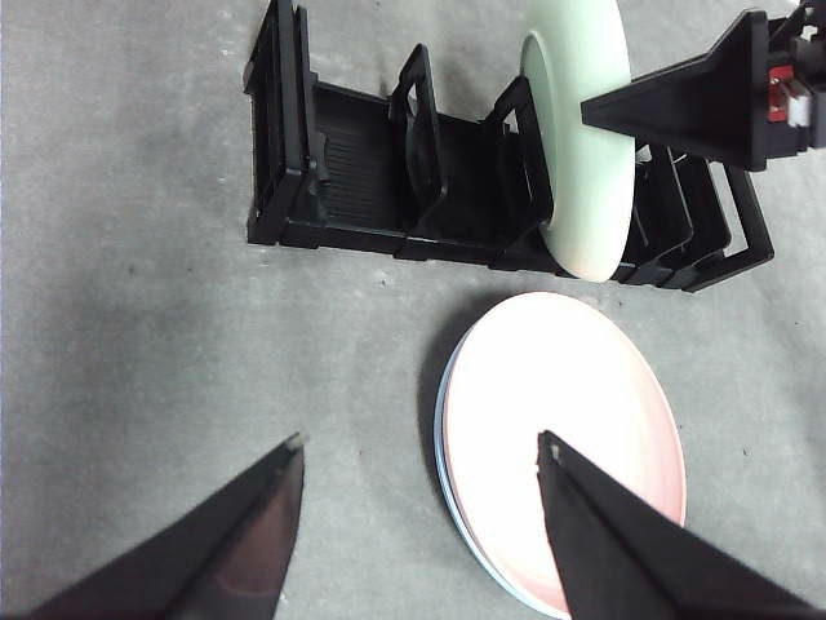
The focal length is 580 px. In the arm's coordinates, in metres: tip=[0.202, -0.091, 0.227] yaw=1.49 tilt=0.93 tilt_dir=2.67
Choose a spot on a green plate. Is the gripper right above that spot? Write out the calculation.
Green plate: pixel (577, 141)
Spot straight below the gripper: (231, 547)
Gap right in the image ≈ 0.121 m
Gap up in the image ≈ 0.189 m
Image right, in the arm's axes = (cos(yaw), sin(yaw)) = (cos(1.49), sin(1.49)) = (0.081, 0.997)
Image up, in the arm's axes = (-sin(yaw), cos(yaw)) = (-0.997, 0.081)
Move = gap right × image right + gap up × image up = 0.121 × (0.081, 0.997) + 0.189 × (-0.997, 0.081) = (-0.179, 0.136) m
Target = tip + move = (0.202, -0.091) + (-0.179, 0.136) = (0.023, 0.045) m
Length of the move = √((-0.179)² + 0.136²) = 0.225 m
Lined up (within 0.02 m)? 0.225 ≥ 0.02, so no
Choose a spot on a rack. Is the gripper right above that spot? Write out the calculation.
Rack: pixel (349, 181)
Spot straight below the gripper: (231, 547)
Gap right in the image ≈ 0.039 m
Gap up in the image ≈ 0.225 m
Image right, in the arm's axes = (cos(yaw), sin(yaw)) = (cos(1.49), sin(1.49)) = (0.081, 0.997)
Image up, in the arm's axes = (-sin(yaw), cos(yaw)) = (-0.997, 0.081)
Move = gap right × image right + gap up × image up = 0.039 × (0.081, 0.997) + 0.225 × (-0.997, 0.081) = (-0.221, 0.057) m
Target = tip + move = (0.202, -0.091) + (-0.221, 0.057) = (-0.019, -0.034) m
Length of the move = √((-0.221)² + 0.057²) = 0.228 m
Lined up (within 0.02 m)? 0.228 ≥ 0.02, so no
